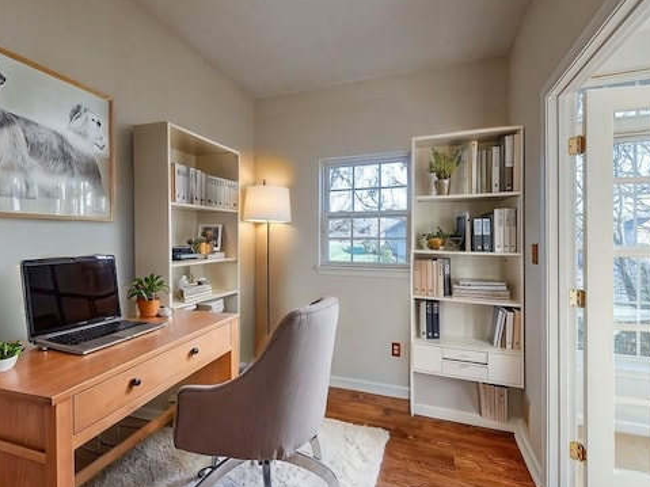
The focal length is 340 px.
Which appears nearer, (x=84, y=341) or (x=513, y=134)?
(x=84, y=341)

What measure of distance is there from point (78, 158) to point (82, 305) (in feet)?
2.39

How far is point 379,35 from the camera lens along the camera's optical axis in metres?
2.18

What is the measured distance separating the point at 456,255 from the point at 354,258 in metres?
0.81

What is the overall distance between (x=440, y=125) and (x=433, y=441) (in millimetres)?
2166

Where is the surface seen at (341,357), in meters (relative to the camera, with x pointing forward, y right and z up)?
(2.81, 0.13, -0.95)

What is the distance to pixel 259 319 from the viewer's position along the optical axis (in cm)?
309

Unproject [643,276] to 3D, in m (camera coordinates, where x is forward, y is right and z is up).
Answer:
(1.62, 1.51, -0.15)

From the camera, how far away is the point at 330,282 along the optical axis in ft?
9.34

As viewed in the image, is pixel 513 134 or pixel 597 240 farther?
pixel 513 134

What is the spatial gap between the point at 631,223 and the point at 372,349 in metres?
1.81

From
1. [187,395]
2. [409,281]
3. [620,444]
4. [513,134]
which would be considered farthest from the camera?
[409,281]

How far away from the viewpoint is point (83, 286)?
152cm

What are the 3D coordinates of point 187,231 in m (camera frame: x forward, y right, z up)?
(2.39, -0.98, 0.09)

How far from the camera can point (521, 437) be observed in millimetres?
2043

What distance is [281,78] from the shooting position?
8.94ft

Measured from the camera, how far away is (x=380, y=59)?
245 centimetres

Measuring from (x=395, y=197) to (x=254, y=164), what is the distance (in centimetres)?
134

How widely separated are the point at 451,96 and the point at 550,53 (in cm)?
97

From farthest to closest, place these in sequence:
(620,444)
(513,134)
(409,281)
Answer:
(409,281)
(513,134)
(620,444)

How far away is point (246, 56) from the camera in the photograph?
2429 mm

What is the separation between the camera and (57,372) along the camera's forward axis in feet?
3.55

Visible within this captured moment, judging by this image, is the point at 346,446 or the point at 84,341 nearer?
the point at 84,341
